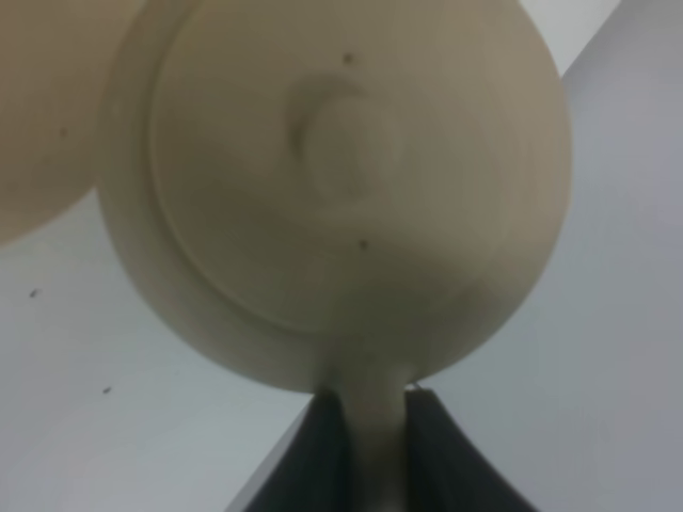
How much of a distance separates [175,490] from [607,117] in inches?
16.13

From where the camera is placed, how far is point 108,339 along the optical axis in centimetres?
29.2

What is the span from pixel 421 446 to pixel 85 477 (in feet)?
1.07

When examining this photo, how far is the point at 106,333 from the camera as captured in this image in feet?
0.94

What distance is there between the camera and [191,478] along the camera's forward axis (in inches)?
18.50

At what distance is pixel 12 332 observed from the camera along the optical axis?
0.25 m

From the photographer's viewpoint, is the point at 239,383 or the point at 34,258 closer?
the point at 34,258

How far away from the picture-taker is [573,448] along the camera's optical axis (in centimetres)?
49.9

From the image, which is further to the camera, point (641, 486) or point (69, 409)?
point (641, 486)

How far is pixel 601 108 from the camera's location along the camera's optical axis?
0.47 meters

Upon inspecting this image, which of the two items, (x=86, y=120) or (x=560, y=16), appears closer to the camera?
(x=86, y=120)

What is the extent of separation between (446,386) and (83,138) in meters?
0.39

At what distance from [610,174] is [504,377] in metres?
0.17

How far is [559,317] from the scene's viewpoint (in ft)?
1.65

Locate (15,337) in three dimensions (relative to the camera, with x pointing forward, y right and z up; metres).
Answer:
(0.253, -0.127, -0.031)

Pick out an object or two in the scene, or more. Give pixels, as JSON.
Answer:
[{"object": "brown teapot", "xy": [352, 181]}]

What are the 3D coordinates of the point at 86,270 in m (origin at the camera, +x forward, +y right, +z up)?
(0.252, -0.099, -0.005)

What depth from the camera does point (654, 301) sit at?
476mm
